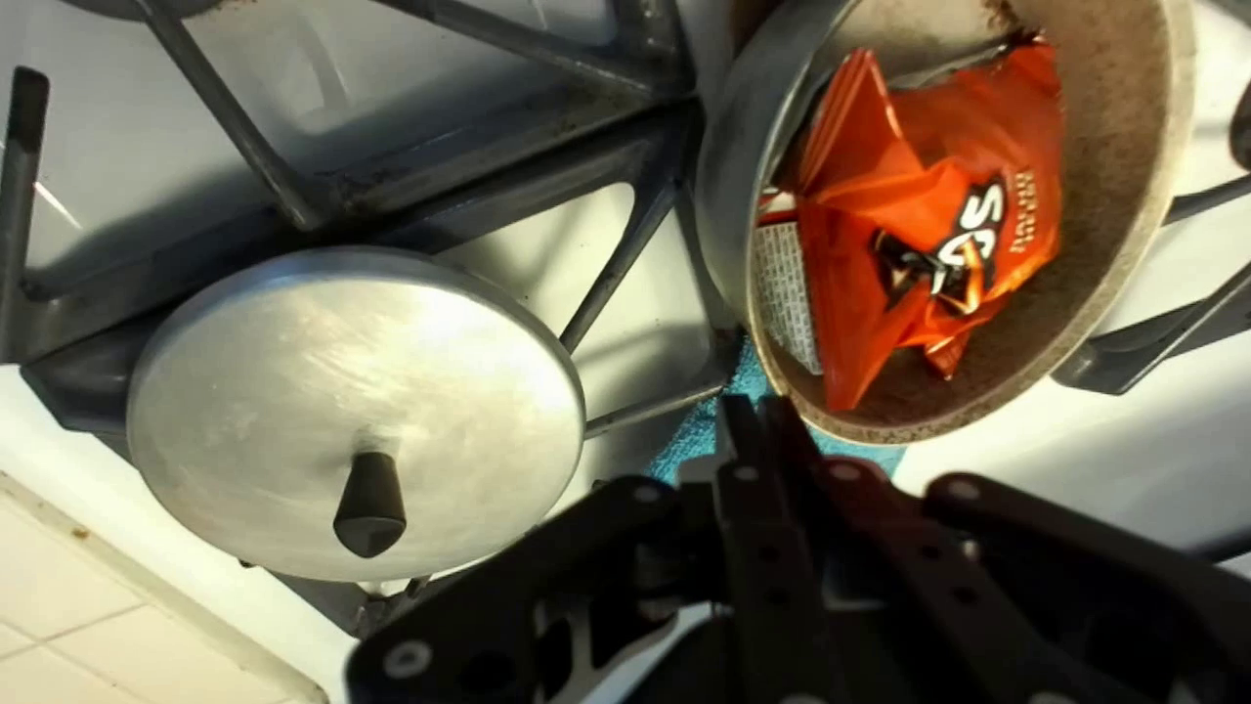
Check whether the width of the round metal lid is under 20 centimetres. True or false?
True.
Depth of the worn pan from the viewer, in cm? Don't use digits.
Twenty-four centimetres.
